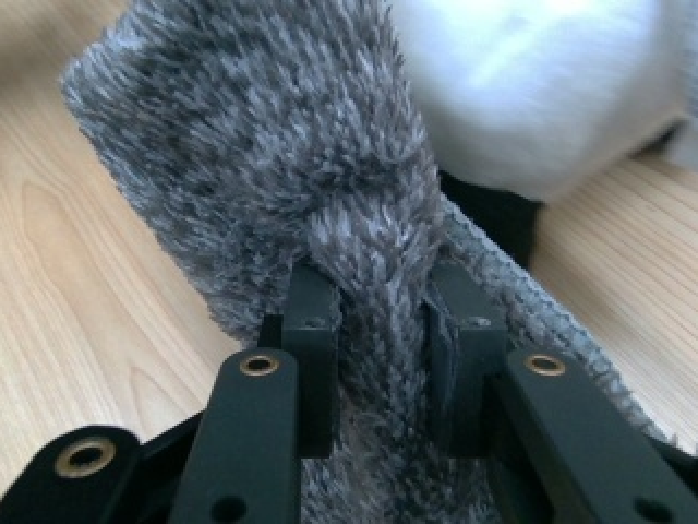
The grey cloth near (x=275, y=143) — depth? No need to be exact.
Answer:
9 cm.
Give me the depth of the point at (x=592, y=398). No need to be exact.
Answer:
6 cm.
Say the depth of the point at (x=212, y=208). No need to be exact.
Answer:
11 cm.
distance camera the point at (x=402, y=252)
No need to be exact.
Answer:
9 cm.
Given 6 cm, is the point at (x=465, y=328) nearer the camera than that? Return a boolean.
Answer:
False
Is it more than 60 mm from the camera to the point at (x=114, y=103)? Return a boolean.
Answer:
True
